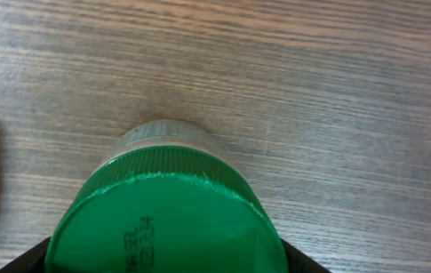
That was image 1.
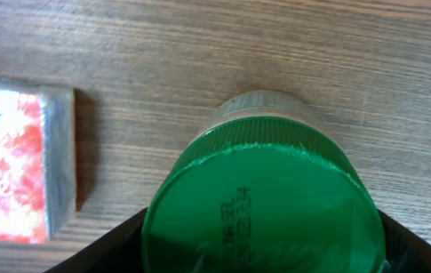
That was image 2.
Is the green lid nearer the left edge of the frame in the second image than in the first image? No
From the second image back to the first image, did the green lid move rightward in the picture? No
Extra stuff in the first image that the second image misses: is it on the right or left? Right
